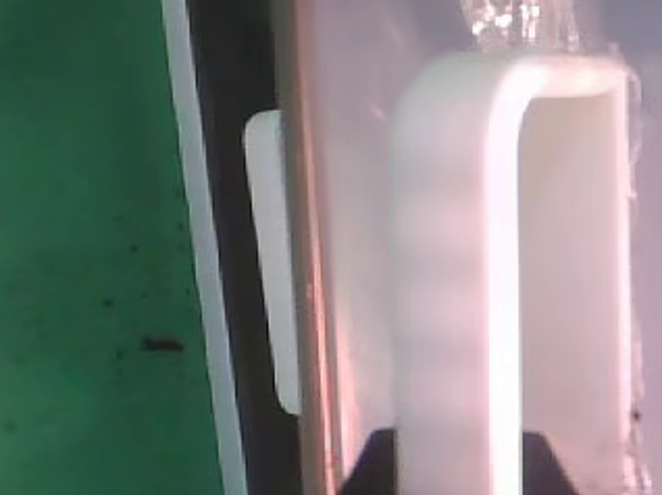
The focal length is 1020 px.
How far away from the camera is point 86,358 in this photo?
1.137ft

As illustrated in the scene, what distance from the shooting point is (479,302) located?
0.091 m

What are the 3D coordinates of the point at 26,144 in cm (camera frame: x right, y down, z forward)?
(-9.4, -3.3, 33.4)

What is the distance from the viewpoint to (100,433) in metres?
0.350

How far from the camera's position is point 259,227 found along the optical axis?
1.083 feet

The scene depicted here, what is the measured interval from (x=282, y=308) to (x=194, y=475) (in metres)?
0.086

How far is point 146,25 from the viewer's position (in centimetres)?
37.7

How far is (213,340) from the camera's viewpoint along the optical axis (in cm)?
38.4

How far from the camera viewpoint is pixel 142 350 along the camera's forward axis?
14.36 inches

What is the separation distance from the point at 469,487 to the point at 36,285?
0.865 feet

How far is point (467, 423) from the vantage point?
0.092 m

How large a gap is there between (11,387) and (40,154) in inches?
2.85

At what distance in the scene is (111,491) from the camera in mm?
351

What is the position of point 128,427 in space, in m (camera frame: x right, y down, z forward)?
(-0.067, 0.060, 0.358)

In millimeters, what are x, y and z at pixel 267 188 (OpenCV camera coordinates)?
(-20, -19, 328)

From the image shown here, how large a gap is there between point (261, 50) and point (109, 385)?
0.124 metres

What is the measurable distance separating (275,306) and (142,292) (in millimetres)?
60

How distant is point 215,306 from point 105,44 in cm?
10.0
